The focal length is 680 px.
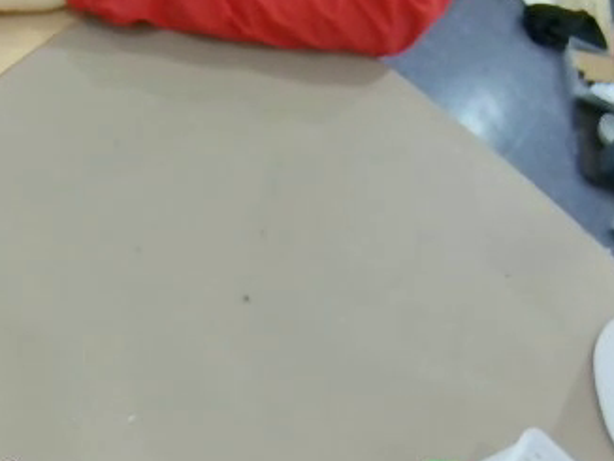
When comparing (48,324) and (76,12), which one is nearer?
(48,324)

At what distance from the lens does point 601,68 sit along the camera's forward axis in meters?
1.930

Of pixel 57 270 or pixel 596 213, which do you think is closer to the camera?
pixel 57 270

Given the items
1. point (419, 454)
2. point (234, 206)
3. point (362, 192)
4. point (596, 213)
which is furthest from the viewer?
point (596, 213)

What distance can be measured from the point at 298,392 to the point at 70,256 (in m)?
0.178

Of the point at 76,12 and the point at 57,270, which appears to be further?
the point at 76,12

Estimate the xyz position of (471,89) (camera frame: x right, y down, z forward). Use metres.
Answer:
(0.464, -0.398, 1.865)

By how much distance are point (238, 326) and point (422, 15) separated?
11.81 inches

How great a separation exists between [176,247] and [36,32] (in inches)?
8.74

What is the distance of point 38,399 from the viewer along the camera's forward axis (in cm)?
39.6

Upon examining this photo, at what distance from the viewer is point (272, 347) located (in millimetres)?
453

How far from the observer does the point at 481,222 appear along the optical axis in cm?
54.5

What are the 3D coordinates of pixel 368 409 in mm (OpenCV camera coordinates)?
(43, 120, 452)

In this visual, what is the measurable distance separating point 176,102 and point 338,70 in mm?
143

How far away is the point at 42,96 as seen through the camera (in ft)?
1.607

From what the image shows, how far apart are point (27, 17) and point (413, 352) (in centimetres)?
40.6

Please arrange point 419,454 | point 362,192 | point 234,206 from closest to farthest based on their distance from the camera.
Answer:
1. point 419,454
2. point 234,206
3. point 362,192

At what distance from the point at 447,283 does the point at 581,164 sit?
1533 millimetres

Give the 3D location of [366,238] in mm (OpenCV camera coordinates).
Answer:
(44, 5, 509)

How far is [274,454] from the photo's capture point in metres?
0.422

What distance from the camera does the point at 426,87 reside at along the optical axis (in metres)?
1.813

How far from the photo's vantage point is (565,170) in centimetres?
183.9

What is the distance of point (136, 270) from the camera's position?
1.478 ft
